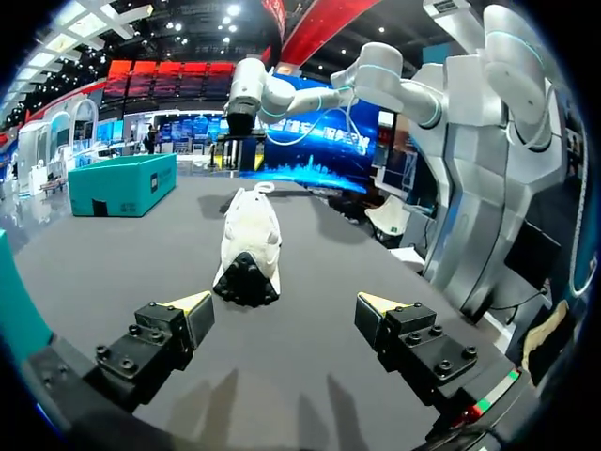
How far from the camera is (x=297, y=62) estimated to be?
492.1 cm

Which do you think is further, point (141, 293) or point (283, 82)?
point (283, 82)

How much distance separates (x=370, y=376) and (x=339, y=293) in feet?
0.471

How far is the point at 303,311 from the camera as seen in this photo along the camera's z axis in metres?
0.241

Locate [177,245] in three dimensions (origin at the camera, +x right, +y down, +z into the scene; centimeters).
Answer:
(-22.3, 4.0, 33.3)

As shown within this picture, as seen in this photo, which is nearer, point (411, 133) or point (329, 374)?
point (329, 374)

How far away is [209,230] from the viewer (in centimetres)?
41.6

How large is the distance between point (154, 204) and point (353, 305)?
0.603 metres

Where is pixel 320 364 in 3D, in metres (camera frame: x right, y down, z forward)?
(0.028, 0.143, 0.167)

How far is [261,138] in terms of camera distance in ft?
1.574

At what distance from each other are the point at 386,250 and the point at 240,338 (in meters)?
0.393

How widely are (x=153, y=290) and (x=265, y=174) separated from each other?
2.403m

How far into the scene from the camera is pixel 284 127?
2307mm

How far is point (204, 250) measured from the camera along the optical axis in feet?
1.112

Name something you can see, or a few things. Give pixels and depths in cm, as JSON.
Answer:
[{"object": "white shoe", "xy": [249, 245], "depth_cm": 21.2}]

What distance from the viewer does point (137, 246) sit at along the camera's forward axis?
0.972ft

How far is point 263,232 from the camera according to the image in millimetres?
218

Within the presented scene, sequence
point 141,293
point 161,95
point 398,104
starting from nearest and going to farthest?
point 141,293 → point 398,104 → point 161,95
